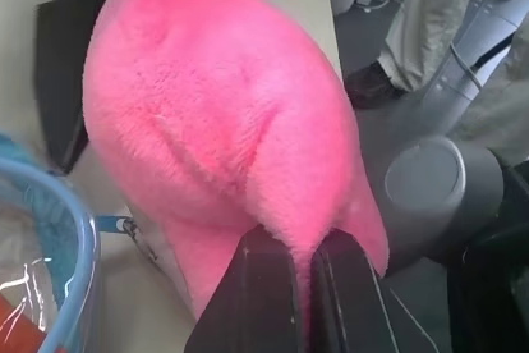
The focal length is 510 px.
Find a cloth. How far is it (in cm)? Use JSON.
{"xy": [221, 124], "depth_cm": 8.8}
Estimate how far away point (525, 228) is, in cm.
32.0
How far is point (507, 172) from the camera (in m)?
0.372
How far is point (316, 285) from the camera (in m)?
0.074
